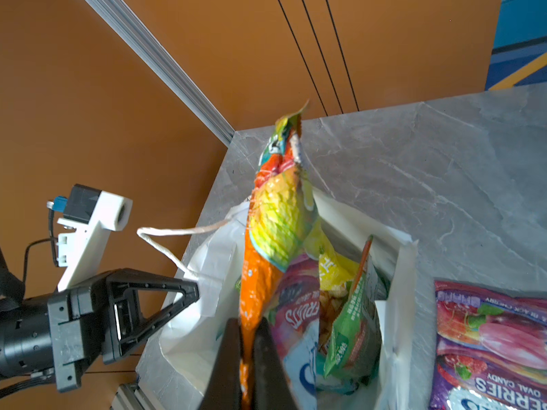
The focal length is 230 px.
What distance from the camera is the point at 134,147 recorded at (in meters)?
0.531

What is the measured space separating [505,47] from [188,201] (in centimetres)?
69.8

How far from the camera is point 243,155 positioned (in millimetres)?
700

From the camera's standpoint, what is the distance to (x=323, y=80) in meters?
0.507

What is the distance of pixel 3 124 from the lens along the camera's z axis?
0.348 meters

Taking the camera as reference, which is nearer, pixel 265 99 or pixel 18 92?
pixel 18 92

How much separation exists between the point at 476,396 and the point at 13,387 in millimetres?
441

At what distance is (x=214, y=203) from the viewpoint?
669 millimetres

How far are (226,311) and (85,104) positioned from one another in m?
0.502

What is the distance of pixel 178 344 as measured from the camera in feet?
0.703

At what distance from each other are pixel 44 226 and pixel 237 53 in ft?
1.718

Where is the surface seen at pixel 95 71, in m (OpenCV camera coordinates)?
(-0.388, -0.273, 0.452)

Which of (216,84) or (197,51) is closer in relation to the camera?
(197,51)

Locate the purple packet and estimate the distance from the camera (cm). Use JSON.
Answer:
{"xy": [501, 347], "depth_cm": 28.4}

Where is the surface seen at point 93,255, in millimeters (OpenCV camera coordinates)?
(-170, 44, 200)

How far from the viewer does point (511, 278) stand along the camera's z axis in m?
0.329

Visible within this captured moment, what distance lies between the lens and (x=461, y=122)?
43.7 centimetres

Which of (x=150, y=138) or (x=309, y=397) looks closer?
(x=309, y=397)
